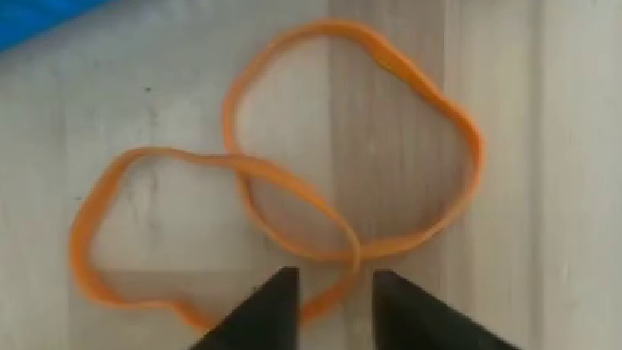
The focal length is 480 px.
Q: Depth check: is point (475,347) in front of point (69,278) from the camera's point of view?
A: yes
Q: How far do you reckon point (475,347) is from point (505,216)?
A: 5.6 cm
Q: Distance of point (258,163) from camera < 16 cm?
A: yes
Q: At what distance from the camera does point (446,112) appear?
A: 11.6 cm
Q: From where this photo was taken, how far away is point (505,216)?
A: 11.6 cm
